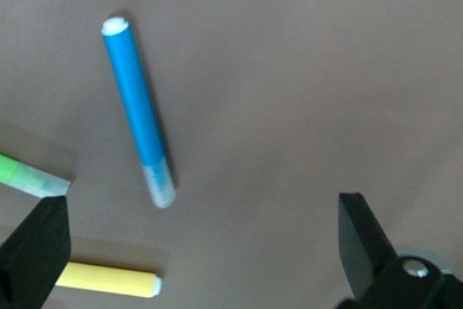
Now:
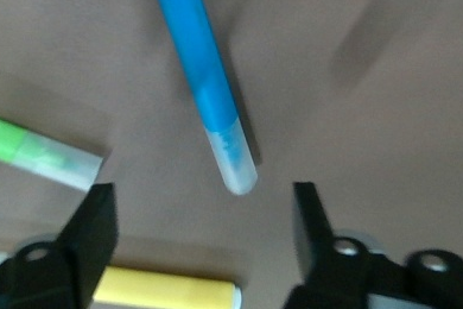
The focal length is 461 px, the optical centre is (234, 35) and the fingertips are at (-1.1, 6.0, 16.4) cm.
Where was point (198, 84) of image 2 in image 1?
[139, 135]
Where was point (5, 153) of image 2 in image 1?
[4, 178]
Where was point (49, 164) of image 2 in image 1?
[33, 186]
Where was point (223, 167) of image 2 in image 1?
[152, 189]
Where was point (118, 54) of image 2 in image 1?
[87, 113]
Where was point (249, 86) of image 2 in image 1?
[173, 134]
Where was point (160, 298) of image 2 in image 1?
[104, 284]
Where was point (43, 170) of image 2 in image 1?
[29, 190]
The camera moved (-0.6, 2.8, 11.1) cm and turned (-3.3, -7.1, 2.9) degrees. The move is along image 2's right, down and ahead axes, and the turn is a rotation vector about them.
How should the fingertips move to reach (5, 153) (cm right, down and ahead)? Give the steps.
Match in image 1: (4, 178)
Lens distortion: small
With the camera's turn undone = (4, 178) rotated by (3.3, 7.1, -2.9) degrees = (81, 152)
Shift in x = 81 - 5 = 76 px
Pixels from centre = 81 - 234 = -153 px
Depth = (focal length * move right - pixels from centre * move ahead) / shift = (461 * (-0.6) - (-153) * 11.1) / 76 = (-276.6 - (-1698.3)) / 76 = 1421.7 / 76 = 18.7 cm
Right of the camera ≈ -9.4 cm
Down from the camera ≈ 4.9 cm
From the fingertips = (right, down, depth) - fingertips = (-9.4, 4.9, 18.7) - (-1.1, 6.0, 16.4) = (-8.3, -1.1, 2.3) cm
Would closing now pinch that exact spot? no
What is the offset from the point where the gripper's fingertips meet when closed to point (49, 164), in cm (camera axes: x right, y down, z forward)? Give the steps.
Match in image 1: (33, 186)
Lens distortion: small
With the camera's turn undone = (33, 186) rotated by (3.3, 7.1, -2.9) degrees = (107, 159)
Shift in x = 107 - 49 = 58 px
Pixels from centre = 107 - 234 = -127 px
Depth = (focal length * move right - pixels from centre * move ahead) / shift = (461 * (-0.6) - (-127) * 11.1) / 58 = (-276.6 - (-1409.7)) / 58 = 1133.1 / 58 = 19.5 cm
Right of the camera = (x - centre x) * depth / focal length = (49 - 234) * 19.5 / 461 = -7.8 cm
Down from the camera = (y - centre y) * depth / focal length = (164 - 35) * 19.5 / 461 = 5.5 cm
From the fingertips = (right, down, depth) - fingertips = (-7.8, 5.5, 19.5) - (-1.1, 6.0, 16.4) = (-6.7, -0.5, 3.1) cm
Would closing now pinch that exact spot? no
